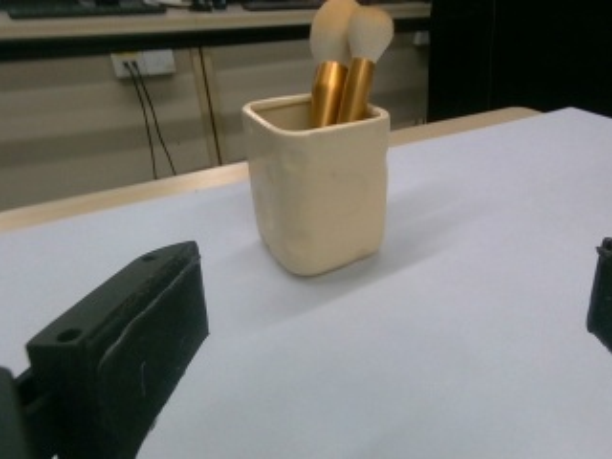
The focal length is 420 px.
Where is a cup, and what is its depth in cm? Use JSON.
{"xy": [318, 167], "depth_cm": 25.0}
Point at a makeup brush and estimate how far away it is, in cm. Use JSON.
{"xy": [371, 21], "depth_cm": 26.2}
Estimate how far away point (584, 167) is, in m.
0.473
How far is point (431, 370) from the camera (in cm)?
23.1
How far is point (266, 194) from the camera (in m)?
0.280
